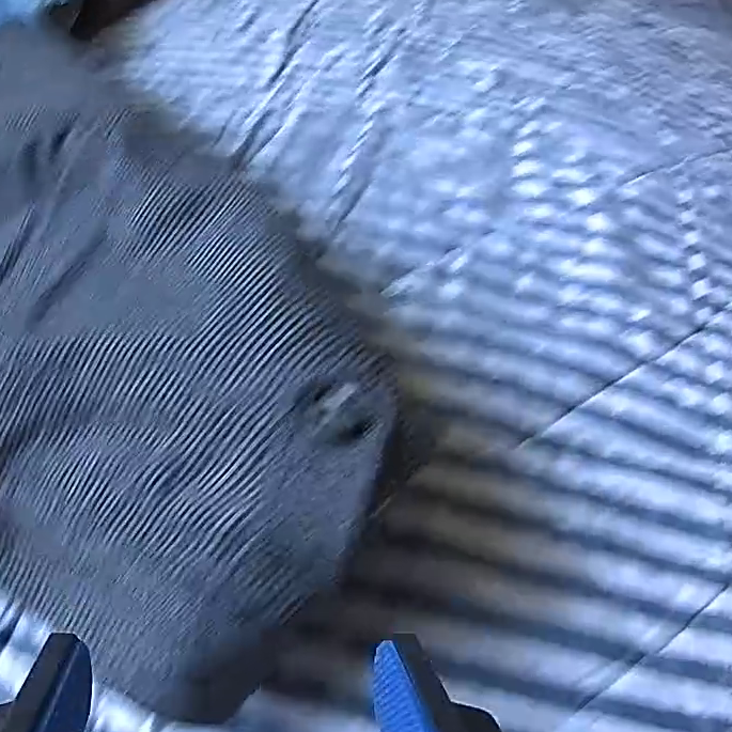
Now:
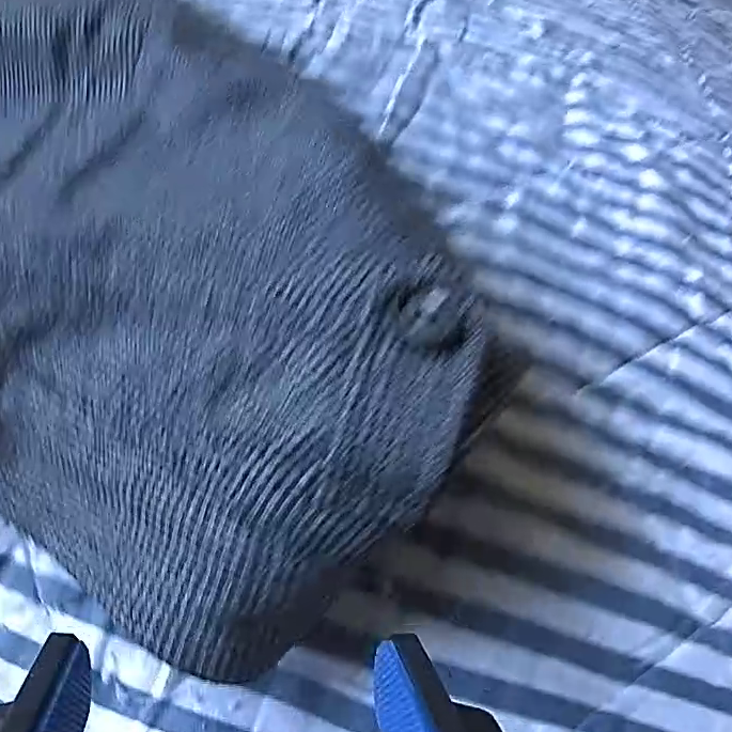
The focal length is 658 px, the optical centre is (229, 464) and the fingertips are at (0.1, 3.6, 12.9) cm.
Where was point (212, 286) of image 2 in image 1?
[163, 393]
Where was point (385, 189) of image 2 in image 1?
[307, 289]
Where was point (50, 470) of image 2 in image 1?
[39, 554]
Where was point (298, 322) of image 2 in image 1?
[230, 422]
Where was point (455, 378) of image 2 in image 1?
[359, 464]
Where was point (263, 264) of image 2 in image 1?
[204, 370]
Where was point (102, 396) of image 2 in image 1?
[76, 493]
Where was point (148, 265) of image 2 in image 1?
[112, 374]
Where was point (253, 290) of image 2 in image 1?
[195, 394]
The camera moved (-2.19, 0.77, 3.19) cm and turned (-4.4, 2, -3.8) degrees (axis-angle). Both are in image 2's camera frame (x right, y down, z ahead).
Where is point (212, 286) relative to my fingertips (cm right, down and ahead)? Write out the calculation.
Match in image 1: (163, 393)
Lens distortion: small
Corrected for the turn = (163, 393) rotated by (4.4, -2, 3.8) degrees = (145, 336)
Parallax in x = 145 - 212 = -67 px
Pixels from centre = 145 - 229 = -84 px
Depth = (focal length * move right - pixels from centre * move ahead) / parallax = (658 * (-2.19) - (-84) * 3.19) / (-67) = (-1441.02 - (-267.96)) / (-67) = -1173.06 / (-67) = 17.5 cm
Right of the camera: about -0.5 cm
Down from the camera: about -4.9 cm
Offset = (right, down, depth) - fingertips = (-0.5, -4.9, 17.5) - (0.1, 3.6, 12.9) = (-0.6, -8.5, 4.6) cm
Between the fingers? no
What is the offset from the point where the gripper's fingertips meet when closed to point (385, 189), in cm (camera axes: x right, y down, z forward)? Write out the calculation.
Match in image 1: (307, 289)
Lens distortion: too large to triangulate
Depth by eye: about 18.1 cm
Right of the camera: about 4.7 cm
Down from the camera: about -8.3 cm
Offset = (right, down, depth) - fingertips = (4.7, -8.3, 18.1) - (0.1, 3.6, 12.9) = (4.6, -11.9, 5.2) cm
Between the fingers? no
